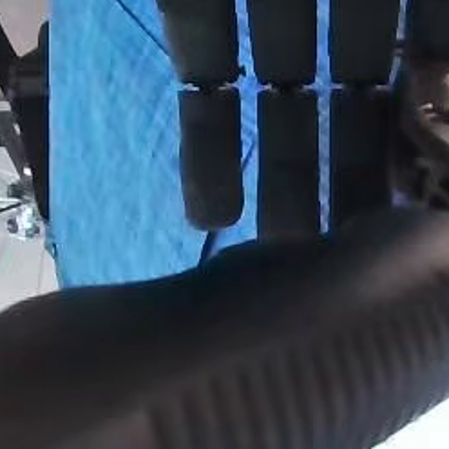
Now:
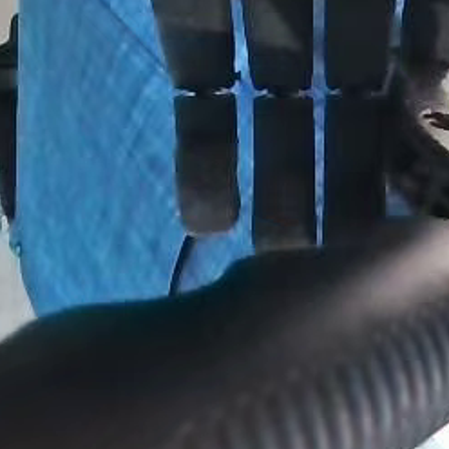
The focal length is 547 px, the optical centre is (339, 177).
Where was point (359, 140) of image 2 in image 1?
moved
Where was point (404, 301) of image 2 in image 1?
moved
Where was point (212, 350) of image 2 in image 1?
on the gripper
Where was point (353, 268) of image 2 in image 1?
on the gripper
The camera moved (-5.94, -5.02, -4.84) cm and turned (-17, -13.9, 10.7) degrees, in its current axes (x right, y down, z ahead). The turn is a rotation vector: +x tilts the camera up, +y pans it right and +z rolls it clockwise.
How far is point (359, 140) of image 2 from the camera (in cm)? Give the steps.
Match in image 1: it moved, so can't triangulate
Depth by eye ≈ 12.4 cm
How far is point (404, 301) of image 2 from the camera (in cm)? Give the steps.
Match in image 1: it moved, so can't triangulate
Depth by eye ≈ 6.4 cm
